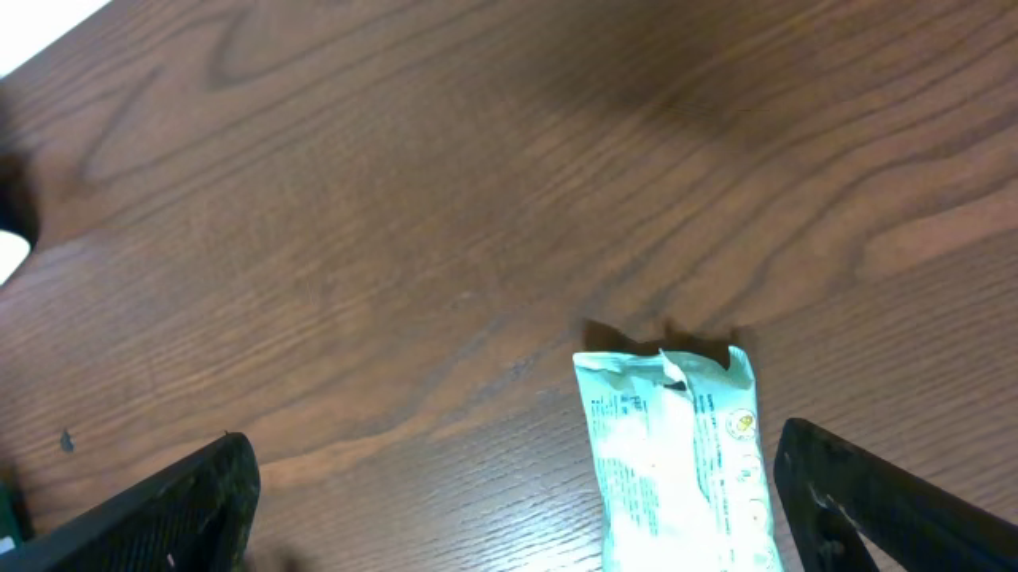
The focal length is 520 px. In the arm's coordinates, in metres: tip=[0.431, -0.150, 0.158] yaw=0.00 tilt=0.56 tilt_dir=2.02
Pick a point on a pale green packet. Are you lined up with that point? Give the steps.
Pale green packet: at (670, 405)
Where the gripper would land: (589, 383)
Offset right in the picture ≈ 0.034 m
Offset up in the picture ≈ -0.007 m
Picture right, in the arm's axes = (cos(yaw), sin(yaw)) = (cos(0.00), sin(0.00)) = (1.000, 0.000)
Picture up, in the arm's axes = (-sin(yaw), cos(yaw)) = (0.000, 1.000)
Move = offset right × picture right + offset up × picture up = 0.034 × (1.000, 0.000) + (-0.007) × (0.000, 1.000) = (0.034, -0.007) m
New position = tip + move = (0.431, -0.150) + (0.034, -0.007) = (0.465, -0.157) m
Length of the move = √(0.034² + (-0.007)²) = 0.035 m
Lined up (within 0.02 m)? 0.035 ≥ 0.02, so no
